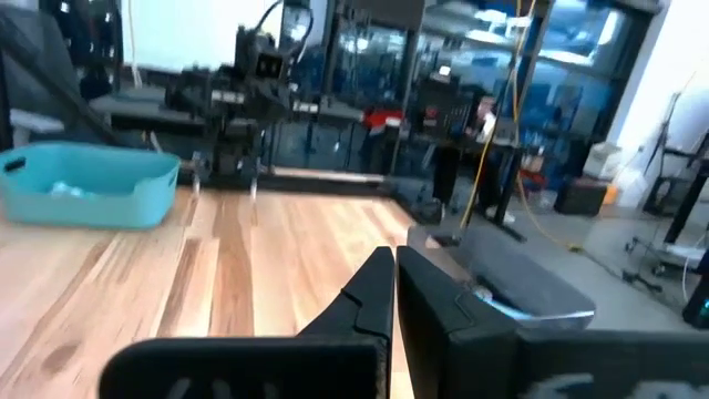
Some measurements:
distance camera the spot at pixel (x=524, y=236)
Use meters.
3.276 meters
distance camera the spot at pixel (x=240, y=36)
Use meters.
0.596 meters
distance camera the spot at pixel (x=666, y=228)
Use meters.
3.860 meters
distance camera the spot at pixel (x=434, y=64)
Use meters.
3.924 meters
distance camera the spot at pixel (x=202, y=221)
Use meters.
0.573 meters
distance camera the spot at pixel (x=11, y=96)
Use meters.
1.515 meters
